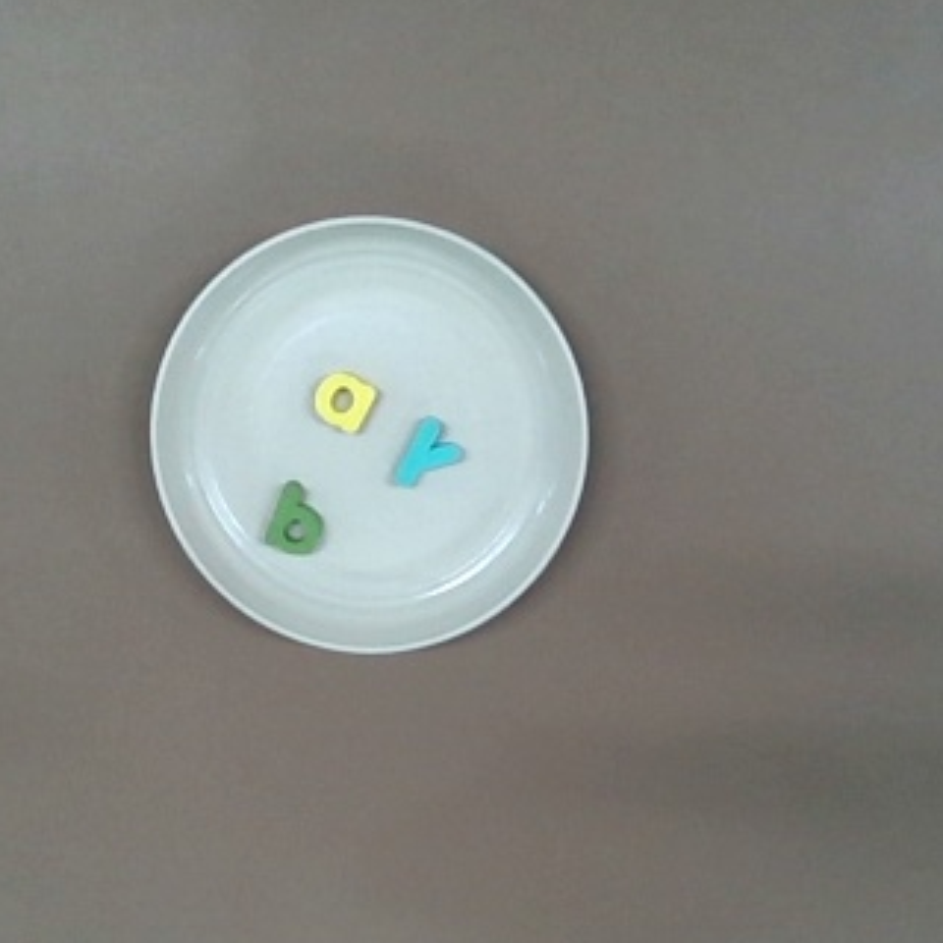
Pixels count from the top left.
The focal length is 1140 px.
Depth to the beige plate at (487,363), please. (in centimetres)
52.5 cm.
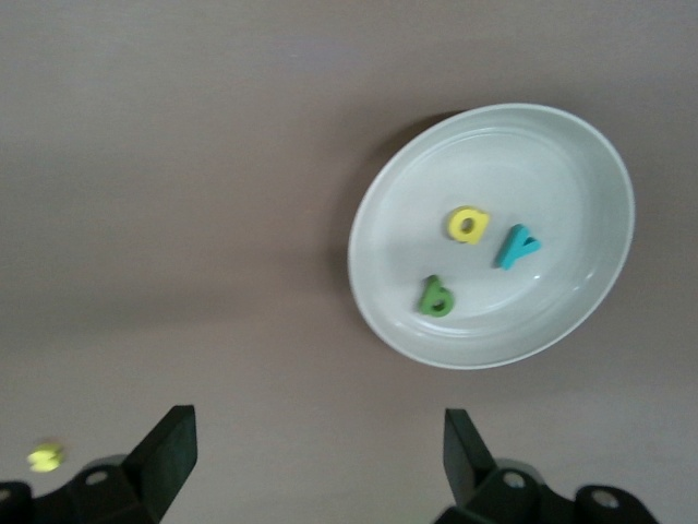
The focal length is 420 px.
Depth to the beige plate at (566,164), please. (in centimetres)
28.4 cm.
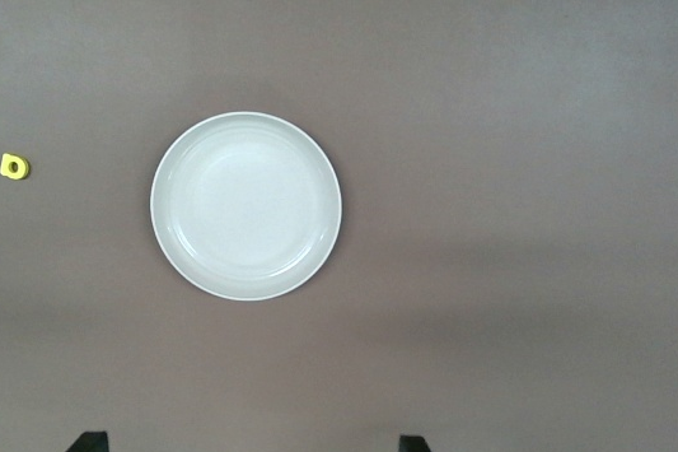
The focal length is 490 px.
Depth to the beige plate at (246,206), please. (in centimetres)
53.3 cm.
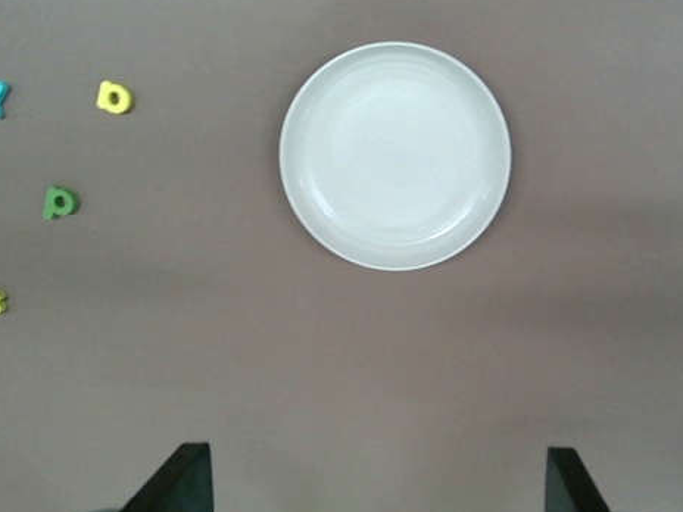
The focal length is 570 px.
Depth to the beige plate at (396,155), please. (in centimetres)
51.1 cm.
